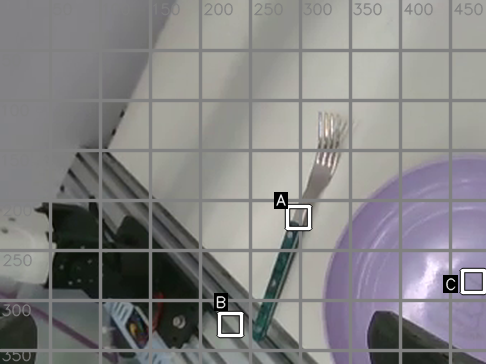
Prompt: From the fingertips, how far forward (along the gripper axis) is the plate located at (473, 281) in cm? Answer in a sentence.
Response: Looking down the gripper's axis, the fingertips are behind the plate located at (473, 281) by 14.7 centimetres.

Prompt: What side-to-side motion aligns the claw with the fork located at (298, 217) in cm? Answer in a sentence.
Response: The left/right displacement of the fork located at (298, 217) relative to the tool tip is 8.1 centimetres right.

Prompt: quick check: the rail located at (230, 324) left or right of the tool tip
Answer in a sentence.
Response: The side of the gripper that the rail located at (230, 324) is on is the right.

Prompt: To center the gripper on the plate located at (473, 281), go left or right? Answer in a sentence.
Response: To bring the tool in line with the plate located at (473, 281), nudge it right.

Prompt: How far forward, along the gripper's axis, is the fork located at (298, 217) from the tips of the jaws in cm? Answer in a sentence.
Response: Along the tool axis, the fork located at (298, 217) sits beyond the tool tip by 26.6 centimetres.

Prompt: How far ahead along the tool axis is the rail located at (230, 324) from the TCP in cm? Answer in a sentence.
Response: In the pointing direction, the distance still to close between the jaws and the rail located at (230, 324) is 21.4 centimetres.

